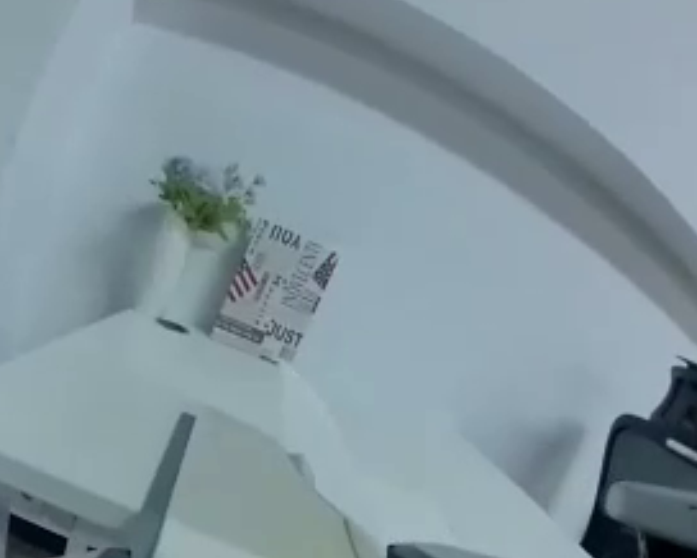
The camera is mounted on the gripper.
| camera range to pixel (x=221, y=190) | 64.1 cm |
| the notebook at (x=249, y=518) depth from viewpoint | 23.3 cm |
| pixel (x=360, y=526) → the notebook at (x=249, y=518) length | 10.7 cm |
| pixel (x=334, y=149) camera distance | 81.8 cm |
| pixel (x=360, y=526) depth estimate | 28.8 cm |
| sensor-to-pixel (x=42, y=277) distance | 66.5 cm |
